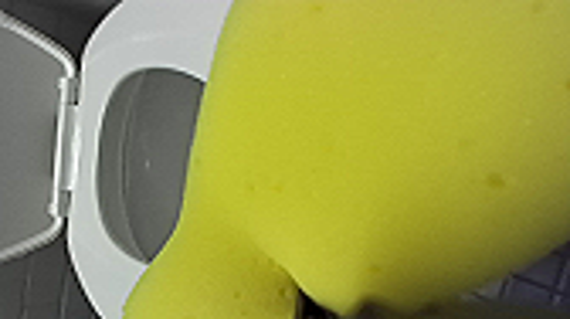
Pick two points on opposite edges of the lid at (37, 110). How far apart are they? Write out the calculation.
Real size: about 30.1 cm
Opposite edges: (37, 35), (37, 246)
Size in the image = 246 - 35 = 211 px
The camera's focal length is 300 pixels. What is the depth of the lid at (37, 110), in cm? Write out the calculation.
Depth = focal length * real size / size in the image = 300 * 30.1 / 211 = 42.8 cm
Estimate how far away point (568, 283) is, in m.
0.399
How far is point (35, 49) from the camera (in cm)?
42.1
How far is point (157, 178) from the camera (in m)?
0.463
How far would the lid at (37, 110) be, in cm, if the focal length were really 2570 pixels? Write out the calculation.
Depth = focal length * real size / size in the image = 2570 * 30.1 / 211 = 366.6 cm
